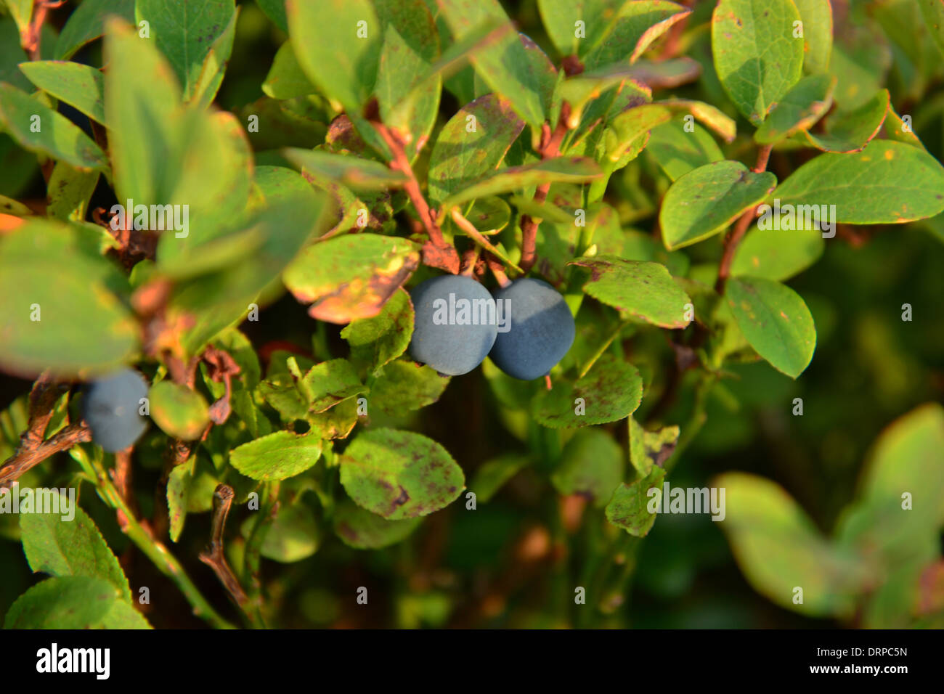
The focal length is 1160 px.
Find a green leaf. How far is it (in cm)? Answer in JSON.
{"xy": [528, 178], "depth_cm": 9.0}
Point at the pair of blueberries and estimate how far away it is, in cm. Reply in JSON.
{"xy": [481, 337], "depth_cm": 10.0}
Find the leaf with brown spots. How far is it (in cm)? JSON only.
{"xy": [350, 275], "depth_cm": 9.4}
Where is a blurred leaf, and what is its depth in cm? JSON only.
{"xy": [786, 549], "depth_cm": 10.9}
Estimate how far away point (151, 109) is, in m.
0.084
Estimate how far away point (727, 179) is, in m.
0.104
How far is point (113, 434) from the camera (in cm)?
10.2
